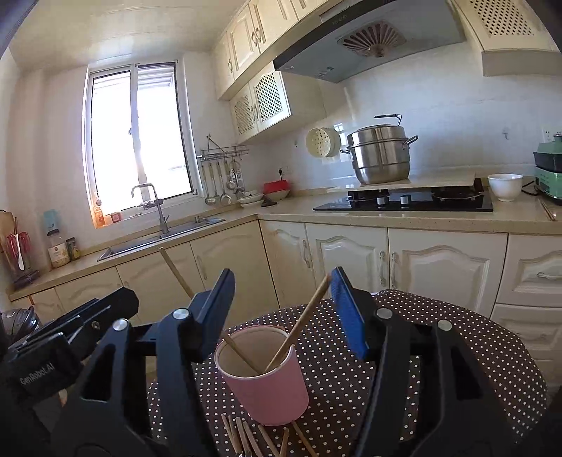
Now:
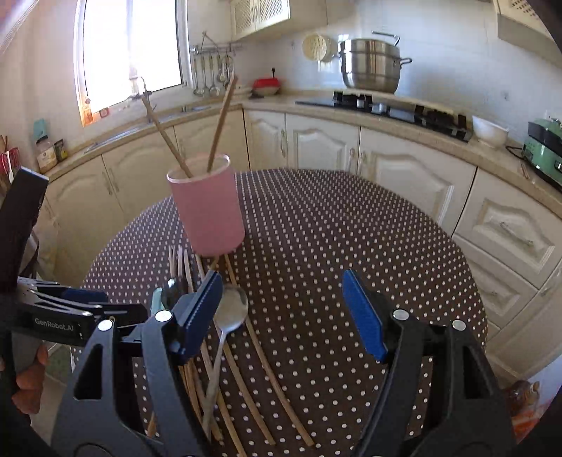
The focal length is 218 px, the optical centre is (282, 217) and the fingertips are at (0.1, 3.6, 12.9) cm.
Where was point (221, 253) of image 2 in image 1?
[287, 422]
